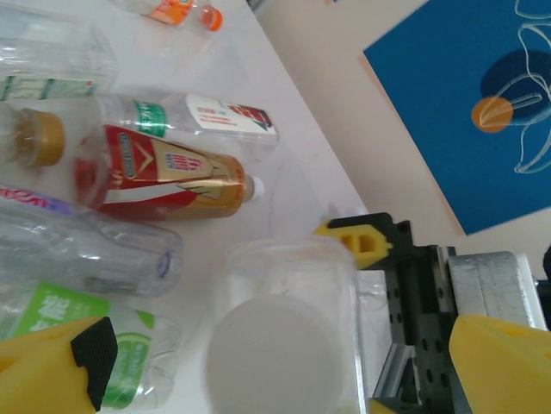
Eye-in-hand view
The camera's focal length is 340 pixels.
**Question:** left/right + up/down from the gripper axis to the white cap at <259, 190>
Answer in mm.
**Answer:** You'd move 22 mm left and 74 mm down.

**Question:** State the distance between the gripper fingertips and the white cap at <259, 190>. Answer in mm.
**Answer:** Something like 286 mm.

